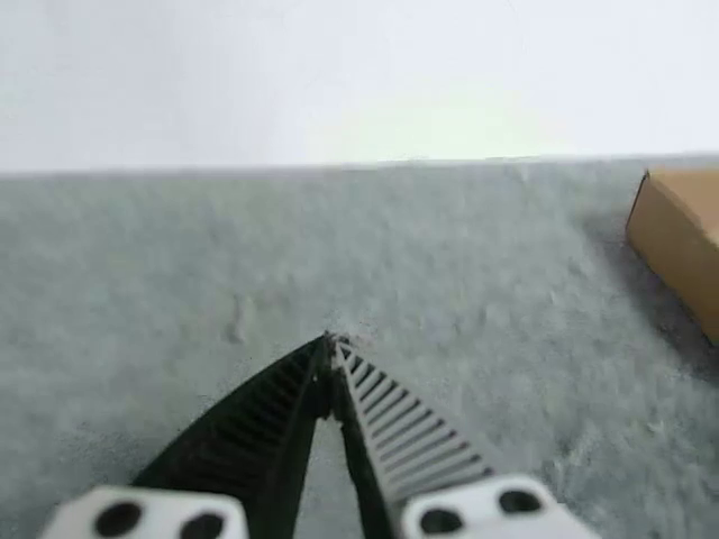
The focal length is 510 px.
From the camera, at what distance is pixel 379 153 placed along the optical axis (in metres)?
0.454

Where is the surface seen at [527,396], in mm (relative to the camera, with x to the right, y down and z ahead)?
(86, 63, 260)

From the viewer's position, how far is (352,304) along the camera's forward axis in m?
0.327

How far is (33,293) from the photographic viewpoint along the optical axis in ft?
1.169

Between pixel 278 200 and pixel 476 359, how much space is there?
23.9 cm

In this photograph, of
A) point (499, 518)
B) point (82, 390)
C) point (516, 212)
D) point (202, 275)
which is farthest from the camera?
point (516, 212)

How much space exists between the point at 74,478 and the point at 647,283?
0.344m

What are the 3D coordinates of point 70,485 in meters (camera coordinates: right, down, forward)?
(-0.134, 0.098, 0.235)

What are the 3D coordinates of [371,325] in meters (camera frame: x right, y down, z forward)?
(0.007, 0.032, 0.310)

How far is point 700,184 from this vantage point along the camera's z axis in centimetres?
32.7

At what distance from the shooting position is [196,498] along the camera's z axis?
0.242ft

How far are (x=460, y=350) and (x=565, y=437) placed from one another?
2.80 inches

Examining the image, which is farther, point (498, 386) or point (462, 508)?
point (498, 386)

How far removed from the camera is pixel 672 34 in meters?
0.391

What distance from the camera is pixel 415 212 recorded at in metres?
0.416

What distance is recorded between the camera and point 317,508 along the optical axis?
0.720ft

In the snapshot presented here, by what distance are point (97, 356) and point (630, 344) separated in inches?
12.15

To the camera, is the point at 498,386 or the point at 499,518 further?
the point at 498,386

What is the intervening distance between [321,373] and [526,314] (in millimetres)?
221

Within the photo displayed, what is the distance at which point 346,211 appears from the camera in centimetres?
42.3

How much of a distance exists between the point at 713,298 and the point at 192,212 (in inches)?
14.78

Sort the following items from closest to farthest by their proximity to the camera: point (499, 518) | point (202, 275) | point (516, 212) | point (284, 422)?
1. point (499, 518)
2. point (284, 422)
3. point (202, 275)
4. point (516, 212)

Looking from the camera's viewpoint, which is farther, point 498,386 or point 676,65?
point 676,65
